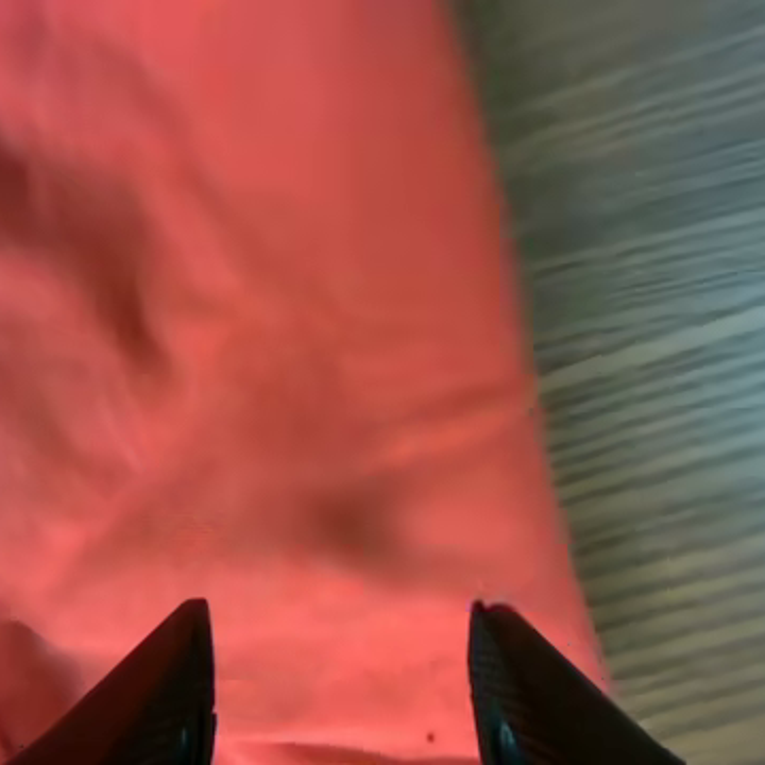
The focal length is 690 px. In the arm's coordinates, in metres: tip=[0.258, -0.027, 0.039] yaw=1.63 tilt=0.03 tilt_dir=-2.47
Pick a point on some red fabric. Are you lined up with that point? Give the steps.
Red fabric: pixel (105, 375)
Where the gripper would land: (363, 447)
Offset right in the image ≈ -0.053 m
Offset up in the image ≈ 0.015 m
Image right, in the arm's axes = (cos(yaw), sin(yaw)) = (cos(1.63), sin(1.63)) = (-0.059, 0.998)
Image up, in the arm's axes = (-sin(yaw), cos(yaw)) = (-0.998, -0.059)
Move = offset right × image right + offset up × image up = -0.053 × (-0.059, 0.998) + 0.015 × (-0.998, -0.059) = (-0.012, -0.054) m
Target = tip + move = (0.258, -0.027) + (-0.012, -0.054) = (0.246, -0.081) m
Length of the move = √((-0.012)² + (-0.054)²) = 0.055 m
Lined up (within 0.02 m)? 0.055 ≥ 0.02, so no
